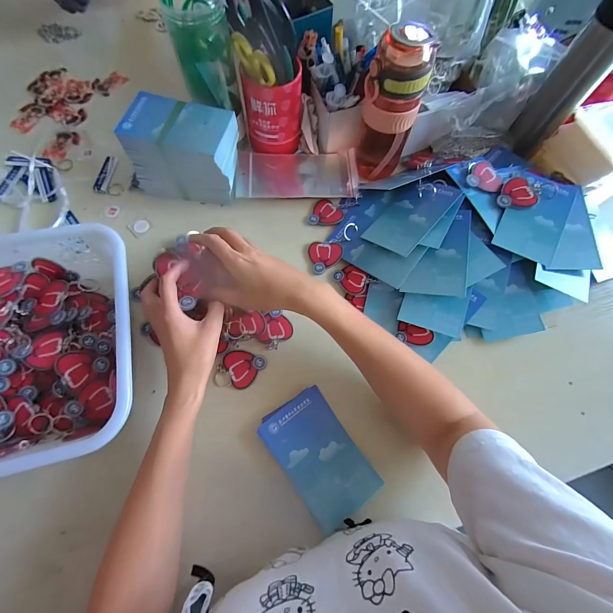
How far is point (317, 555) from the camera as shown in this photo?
0.883 feet

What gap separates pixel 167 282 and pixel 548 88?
2.044ft

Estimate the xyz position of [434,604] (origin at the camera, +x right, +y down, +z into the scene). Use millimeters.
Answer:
(79, 184, 187)

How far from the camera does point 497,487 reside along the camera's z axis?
0.749 ft

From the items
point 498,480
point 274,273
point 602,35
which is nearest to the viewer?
point 498,480

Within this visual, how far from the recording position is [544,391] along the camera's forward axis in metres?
0.407

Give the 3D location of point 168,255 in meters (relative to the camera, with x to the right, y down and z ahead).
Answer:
(-0.180, -0.067, 0.396)

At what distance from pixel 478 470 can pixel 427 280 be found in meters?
0.233

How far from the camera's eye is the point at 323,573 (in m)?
0.244

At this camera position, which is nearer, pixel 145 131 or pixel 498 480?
pixel 498 480

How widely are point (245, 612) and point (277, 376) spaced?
223mm

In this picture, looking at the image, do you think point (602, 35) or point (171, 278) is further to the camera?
point (602, 35)

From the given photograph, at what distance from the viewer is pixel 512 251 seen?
426 mm

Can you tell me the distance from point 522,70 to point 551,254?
12.39 inches

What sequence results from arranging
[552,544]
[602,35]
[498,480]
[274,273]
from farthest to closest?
[602,35]
[274,273]
[498,480]
[552,544]

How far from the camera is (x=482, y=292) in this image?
417 mm

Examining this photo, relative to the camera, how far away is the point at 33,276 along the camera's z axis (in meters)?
0.398

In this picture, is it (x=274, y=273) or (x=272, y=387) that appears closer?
(x=274, y=273)

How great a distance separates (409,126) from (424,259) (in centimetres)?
19.6

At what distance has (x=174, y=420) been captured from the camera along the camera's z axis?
1.009 feet

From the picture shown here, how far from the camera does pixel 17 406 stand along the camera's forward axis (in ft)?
1.162

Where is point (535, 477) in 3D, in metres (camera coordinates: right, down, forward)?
(0.175, 0.131, 0.232)

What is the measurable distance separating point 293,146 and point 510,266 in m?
0.390
